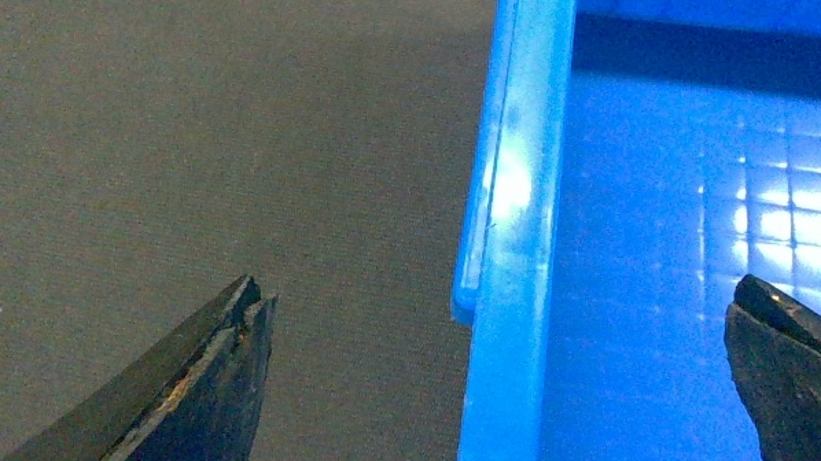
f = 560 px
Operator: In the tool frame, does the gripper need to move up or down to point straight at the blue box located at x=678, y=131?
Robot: down
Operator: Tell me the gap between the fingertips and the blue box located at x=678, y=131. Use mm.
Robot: approx. 245 millimeters
